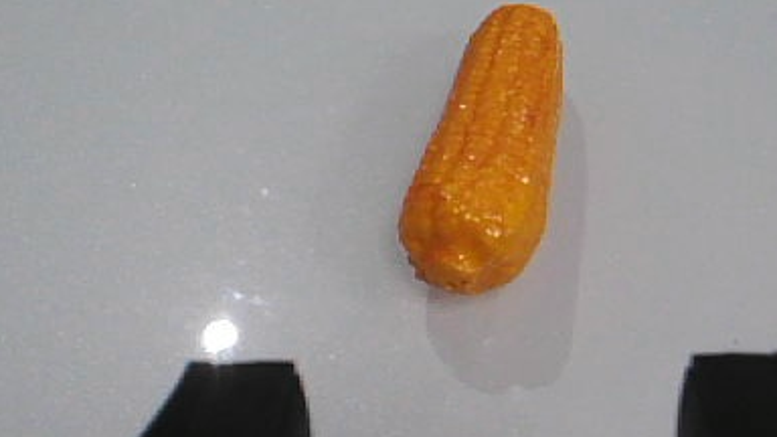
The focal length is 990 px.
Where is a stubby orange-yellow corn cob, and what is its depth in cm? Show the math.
Location: (472, 221)
Endpoints: (438, 126), (551, 171)
Apparent size = sqrt((551 - 438)**2 + (171 - 126)**2) = 122 px
Physical size ~ 4.1 cm
Distance = focal length * physical size / apparent size = 990 * 4.1 / 122 = 33.3 cm
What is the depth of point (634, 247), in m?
0.356
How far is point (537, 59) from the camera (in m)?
0.367
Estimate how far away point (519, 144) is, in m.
0.333
